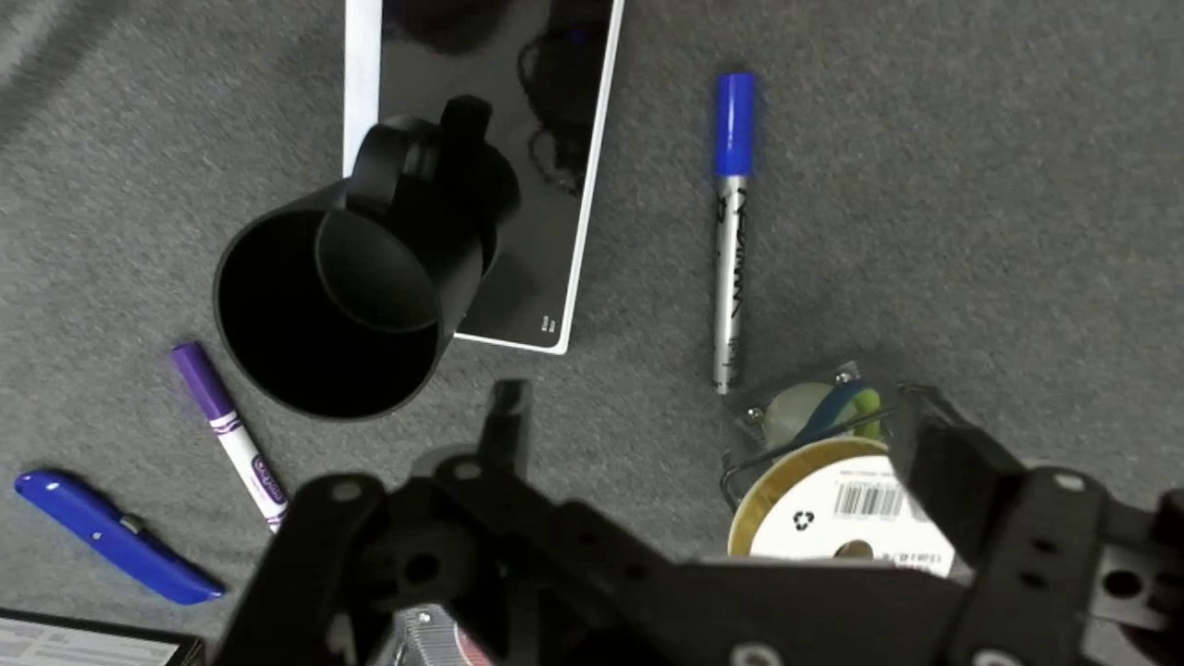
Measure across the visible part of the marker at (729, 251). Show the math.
Physical size ≈ 16.5 cm
Edges: (724, 394), (736, 73)
Size in pixels = √((736 - 724)² + (394 - 73)²) = 321 px
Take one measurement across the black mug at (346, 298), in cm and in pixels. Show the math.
Physical size ≈ 15.1 cm
Edges: (247, 376), (512, 169)
Size in pixels = √((512 - 247)² + (376 - 169)²) = 336 px
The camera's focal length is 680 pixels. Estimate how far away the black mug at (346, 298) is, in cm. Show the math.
Distance = focal length × physical size / size in pixels = 680 × 15.1 / 336 = 30.6 cm
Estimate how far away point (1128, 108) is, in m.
0.323
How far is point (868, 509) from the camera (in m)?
0.271
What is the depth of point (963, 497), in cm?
13.2
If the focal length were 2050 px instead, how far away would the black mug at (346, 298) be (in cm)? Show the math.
Distance = focal length × physical size / size in pixels = 2050 × 15.1 / 336 = 92.1 cm
